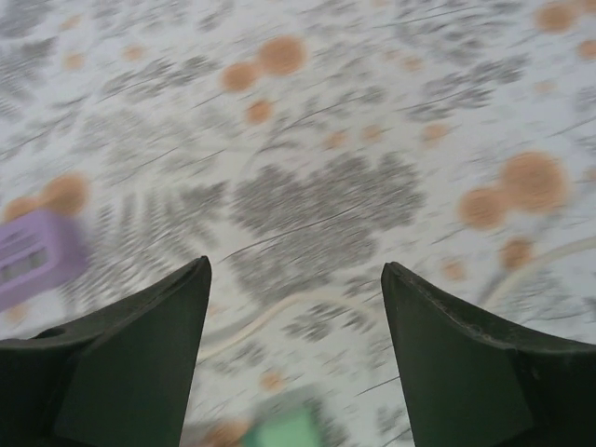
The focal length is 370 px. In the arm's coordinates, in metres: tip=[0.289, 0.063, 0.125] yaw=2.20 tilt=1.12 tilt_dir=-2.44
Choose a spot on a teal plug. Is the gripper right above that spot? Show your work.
Teal plug: pixel (292, 428)
Spot straight below the gripper: (320, 289)
Offset right in the picture ~ -0.015 m
Offset up in the picture ~ -0.085 m
Picture right, in the arm's axes = (cos(yaw), sin(yaw)) = (cos(2.20), sin(2.20)) = (-0.589, 0.808)
Picture up, in the arm's axes = (-sin(yaw), cos(yaw)) = (-0.808, -0.589)
Move = offset right * picture right + offset up * picture up = -0.015 * (-0.589, 0.808) + (-0.085) * (-0.808, -0.589) = (0.078, 0.038) m
New position = tip + move = (0.289, 0.063) + (0.078, 0.038) = (0.367, 0.101) m
Distance to move = sqrt(0.078**2 + 0.038**2) = 0.087 m
Lined up (within 0.02 m)? 0.087 >= 0.02, so no
